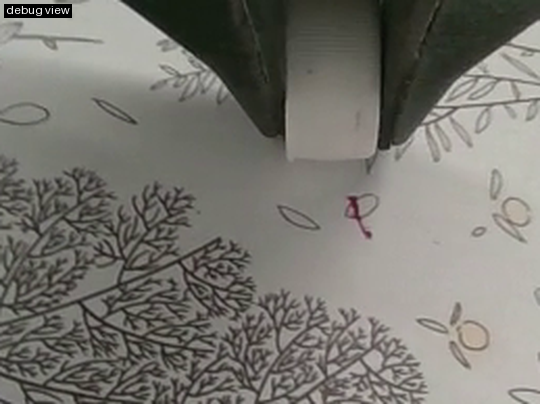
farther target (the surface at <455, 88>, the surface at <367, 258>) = surface at <455, 88>
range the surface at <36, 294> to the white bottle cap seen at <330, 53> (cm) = 6
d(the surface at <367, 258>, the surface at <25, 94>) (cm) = 6
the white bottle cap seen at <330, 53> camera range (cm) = 14
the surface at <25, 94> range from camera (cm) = 14
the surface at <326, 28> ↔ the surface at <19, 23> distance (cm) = 6
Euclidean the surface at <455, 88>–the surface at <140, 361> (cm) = 8
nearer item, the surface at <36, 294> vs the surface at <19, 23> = surface at <36, 294>
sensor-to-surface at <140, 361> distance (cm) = 12
